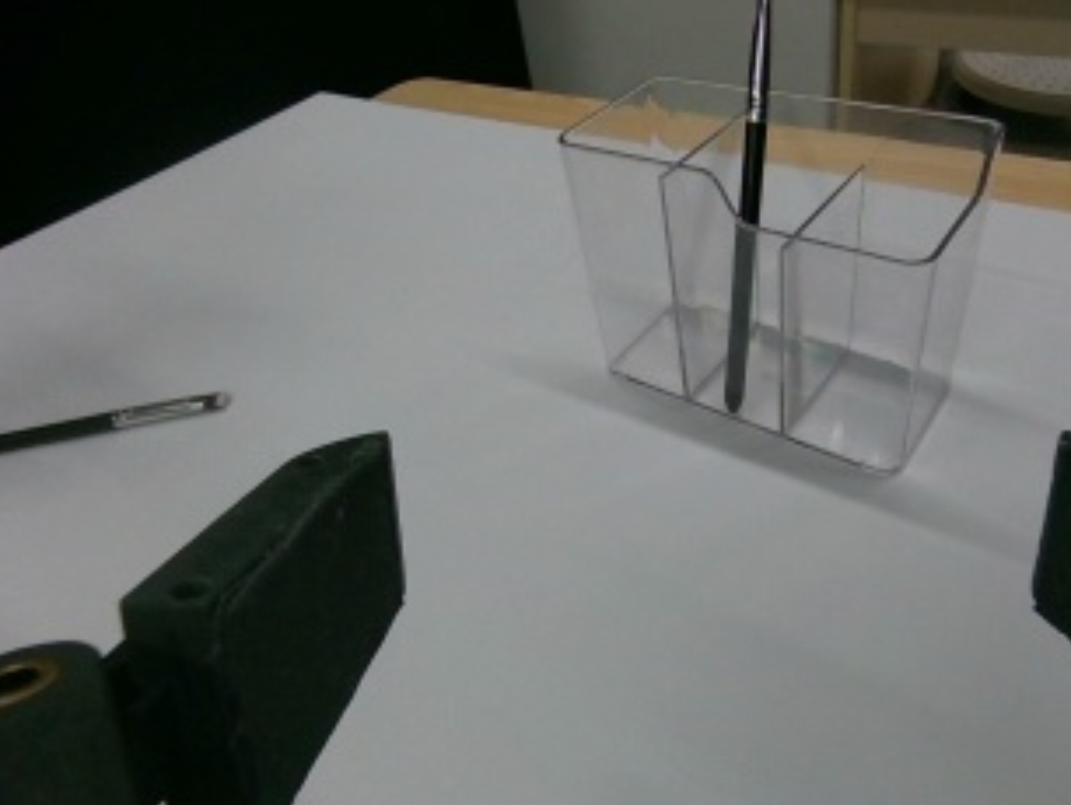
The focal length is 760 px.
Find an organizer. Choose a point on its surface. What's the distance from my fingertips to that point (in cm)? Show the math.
Where the fingertips would meet: pixel (709, 464), depth ≈ 11.2 cm
Organizer: pixel (824, 383), depth ≈ 24.8 cm
Ahead = object depth - fingertip depth = 24.8 - 11.2 = 13.6 cm
Right of the fingertips ≈ 4.8 cm
Down from the fingertips ≈ -1.8 cm
Distance = sqrt(ahead^2 + right^2 + down^2) = sqrt(13.6^2 + 4.8^2 + (-1.8)^2) = 14.5 cm
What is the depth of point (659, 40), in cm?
157.1
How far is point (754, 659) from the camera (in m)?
0.216
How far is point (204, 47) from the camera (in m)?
1.244
